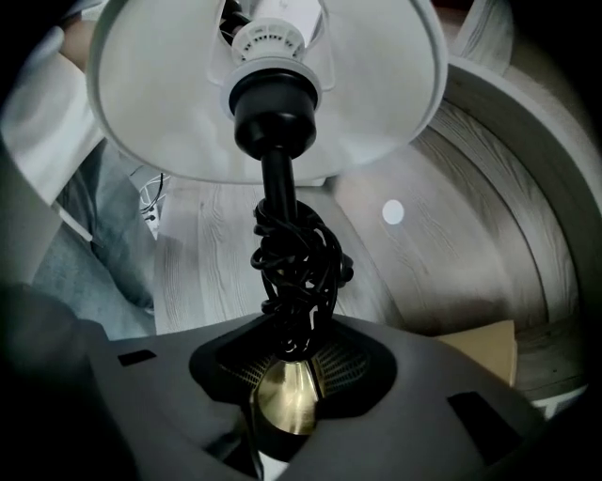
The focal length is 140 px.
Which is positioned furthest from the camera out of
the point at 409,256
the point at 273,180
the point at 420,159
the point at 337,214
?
the point at 337,214

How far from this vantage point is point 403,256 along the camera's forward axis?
251mm

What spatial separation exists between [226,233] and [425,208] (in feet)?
1.27

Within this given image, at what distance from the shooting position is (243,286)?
238 millimetres

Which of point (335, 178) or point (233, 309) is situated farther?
point (335, 178)

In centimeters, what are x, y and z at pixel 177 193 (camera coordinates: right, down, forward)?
(-34.1, -13.2, 30.9)

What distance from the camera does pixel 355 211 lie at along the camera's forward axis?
35.5cm

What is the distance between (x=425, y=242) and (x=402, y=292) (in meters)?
0.12

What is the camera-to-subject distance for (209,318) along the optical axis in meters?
0.20

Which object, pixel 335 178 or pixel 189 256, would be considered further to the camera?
pixel 335 178

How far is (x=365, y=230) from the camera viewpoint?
13.18 inches

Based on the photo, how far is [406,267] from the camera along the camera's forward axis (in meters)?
0.25

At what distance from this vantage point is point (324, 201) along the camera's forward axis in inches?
15.74

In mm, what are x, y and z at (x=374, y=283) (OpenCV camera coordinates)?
(171, 98, 297)

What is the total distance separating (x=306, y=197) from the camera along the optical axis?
15.61 inches

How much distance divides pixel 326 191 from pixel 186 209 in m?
0.39

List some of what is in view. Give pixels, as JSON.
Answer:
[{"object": "socket", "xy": [273, 103]}, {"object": "black cord", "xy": [295, 257]}]

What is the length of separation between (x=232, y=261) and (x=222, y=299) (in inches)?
2.84
